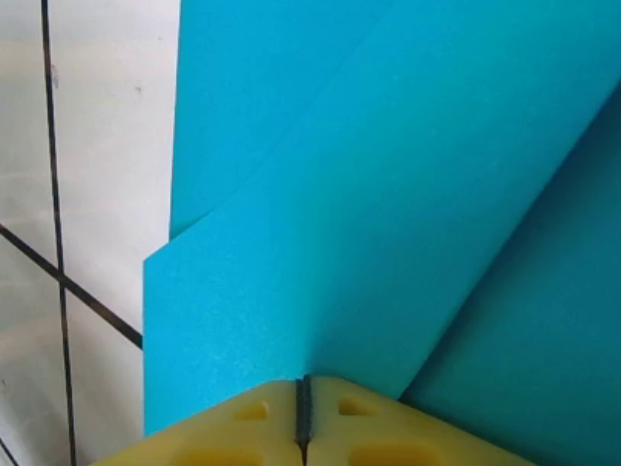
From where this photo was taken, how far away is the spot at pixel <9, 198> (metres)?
0.187 metres, roughly.
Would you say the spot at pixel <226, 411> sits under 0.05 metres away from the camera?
no
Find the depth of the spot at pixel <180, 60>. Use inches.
About 4.1 inches.
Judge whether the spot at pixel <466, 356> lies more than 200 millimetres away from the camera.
no
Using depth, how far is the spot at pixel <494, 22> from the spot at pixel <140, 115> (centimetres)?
Best guess: 7.9 centimetres.
